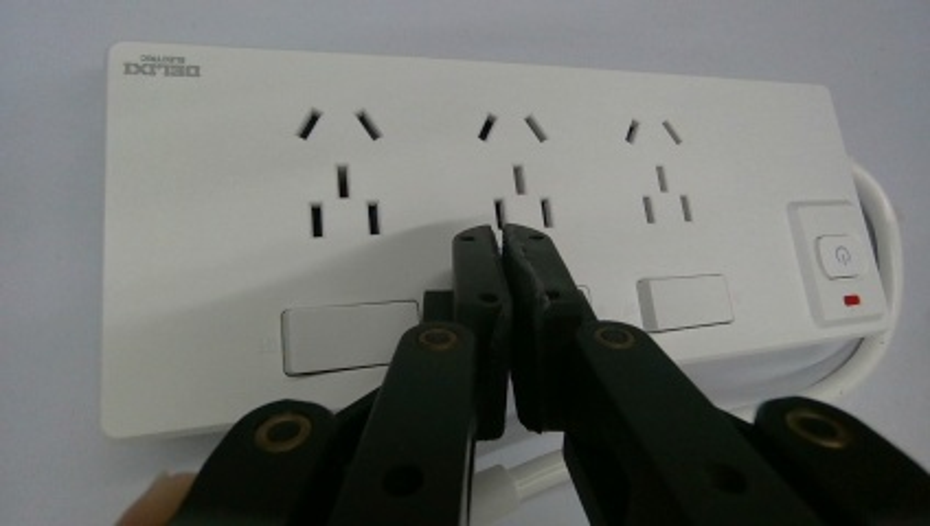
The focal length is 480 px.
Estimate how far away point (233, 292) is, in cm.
9.7
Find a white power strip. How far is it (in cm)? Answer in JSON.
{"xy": [305, 165], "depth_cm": 10.6}
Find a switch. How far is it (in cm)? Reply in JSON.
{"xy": [683, 301], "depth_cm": 12.6}
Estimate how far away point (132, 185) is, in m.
0.098
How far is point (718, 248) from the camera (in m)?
0.134
